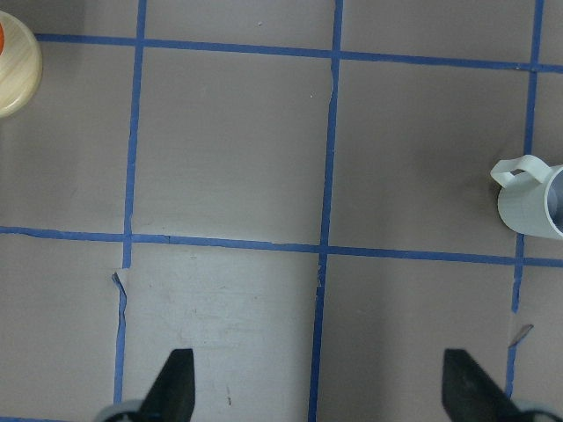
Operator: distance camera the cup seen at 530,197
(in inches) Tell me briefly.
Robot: 16.8 inches, roughly.
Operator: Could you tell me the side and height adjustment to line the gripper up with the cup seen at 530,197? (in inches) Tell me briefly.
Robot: Slide 9.7 inches right and 1.8 inches up.
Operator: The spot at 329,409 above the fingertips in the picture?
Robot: No.
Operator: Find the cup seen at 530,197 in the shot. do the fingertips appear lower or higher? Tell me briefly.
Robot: The fingertips are lower in the shot.
